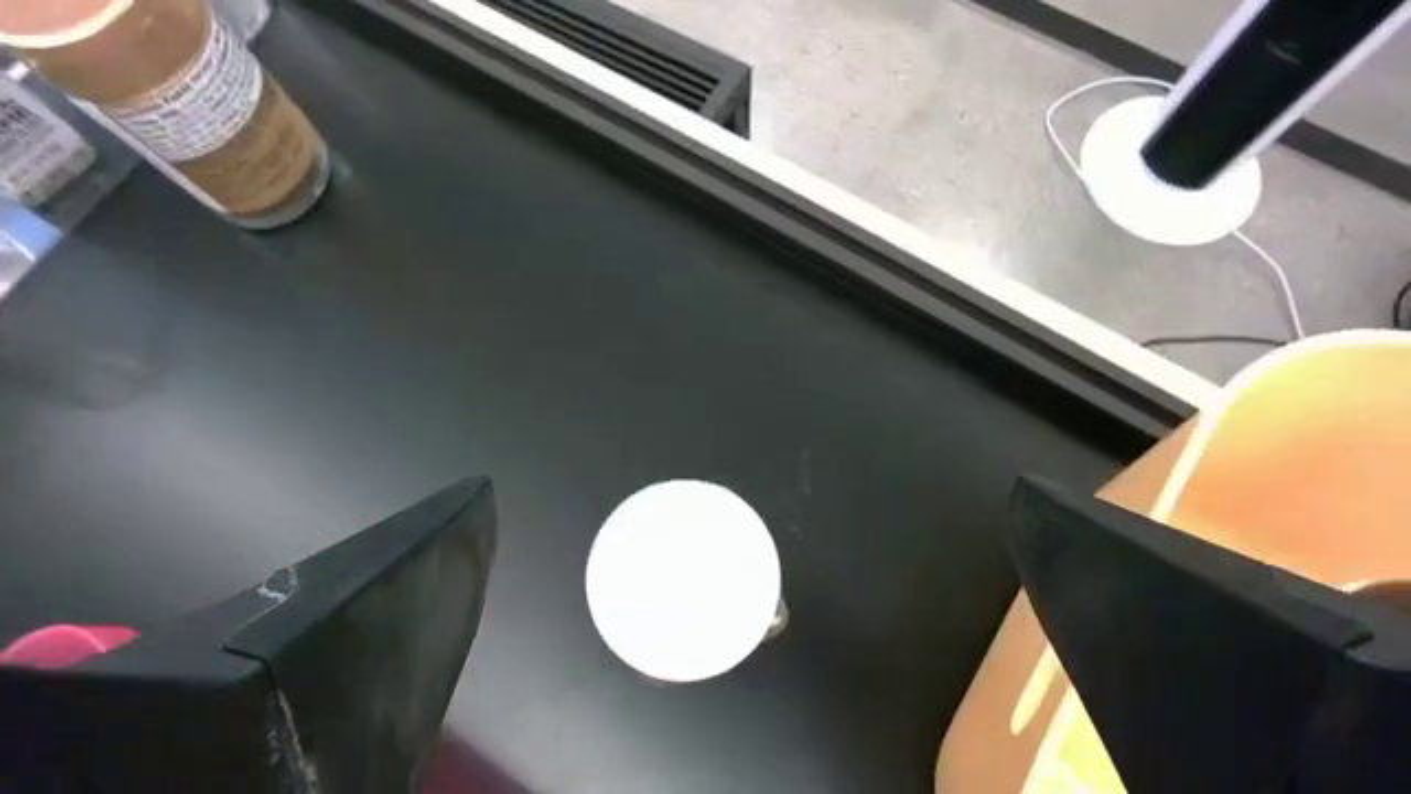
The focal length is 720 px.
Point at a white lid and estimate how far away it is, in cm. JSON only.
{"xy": [686, 578], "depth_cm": 16.9}
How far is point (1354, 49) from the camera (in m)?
0.899
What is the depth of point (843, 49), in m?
1.391
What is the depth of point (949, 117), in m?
1.324
